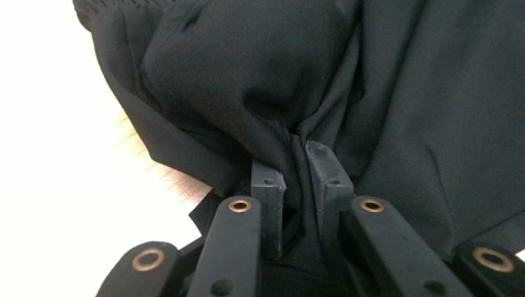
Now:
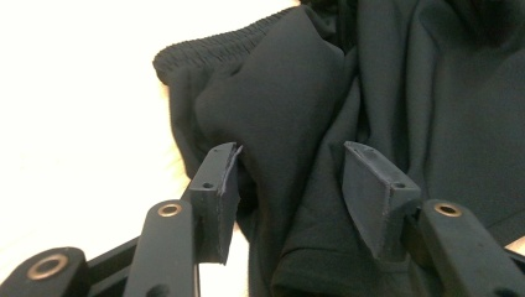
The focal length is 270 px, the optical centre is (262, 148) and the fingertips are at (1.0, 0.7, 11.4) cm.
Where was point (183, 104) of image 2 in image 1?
[118, 63]
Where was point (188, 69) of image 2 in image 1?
[122, 12]
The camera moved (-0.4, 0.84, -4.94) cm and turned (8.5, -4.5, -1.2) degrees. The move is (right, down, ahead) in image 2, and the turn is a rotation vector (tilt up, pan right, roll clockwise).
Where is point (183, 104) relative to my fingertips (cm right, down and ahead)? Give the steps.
Match in image 1: (118, 63)
Lens distortion: small
Corrected for the turn = (118, 63) rotated by (-8.5, 4.5, 1.2) degrees = (150, 105)
Disparity in x = 150 - 183 = -33 px
Pixels from centre = 150 - 262 = -112 px
Depth = (focal length · move right - pixels from centre · move ahead) / disparity = (270 · (-0.4) - (-112) · (-4.94)) / (-33) = (-108 - 553.28) / (-33) = -661.28 / (-33) = 20.0 cm
Right of the camera = (x - centre x) · depth / focal length = (183 - 262) · 20.0 / 270 = -5.9 cm
Down from the camera = (y - centre y) · depth / focal length = (104 - 148) · 20.0 / 270 = -3.3 cm
Offset = (right, down, depth) - fingertips = (-5.9, -3.3, 20.0) - (1.0, 0.7, 11.4) = (-6.9, -4.0, 8.6) cm
Would closing now pinch that exact spot? no
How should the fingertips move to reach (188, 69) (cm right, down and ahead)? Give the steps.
Match in image 1: (122, 12)
Lens distortion: small
Corrected for the turn = (122, 12) rotated by (-8.5, 4.5, 1.2) degrees = (157, 60)
Disparity in x = 157 - 188 = -31 px
Pixels from centre = 157 - 262 = -105 px
Depth = (focal length · move right - pixels from centre · move ahead) / disparity = (270 · (-0.4) - (-105) · (-4.94)) / (-31) = (-108 - 518.7) / (-31) = -626.7 / (-31) = 20.2 cm
Right of the camera = (x - centre x) · depth / focal length = (188 - 262) · 20.2 / 270 = -5.5 cm
Down from the camera = (y - centre y) · depth / focal length = (69 - 148) · 20.2 / 270 = -5.9 cm
Offset = (right, down, depth) - fingertips = (-5.5, -5.9, 20.2) - (1.0, 0.7, 11.4) = (-6.5, -6.6, 8.8) cm
Would closing now pinch that exact spot? no
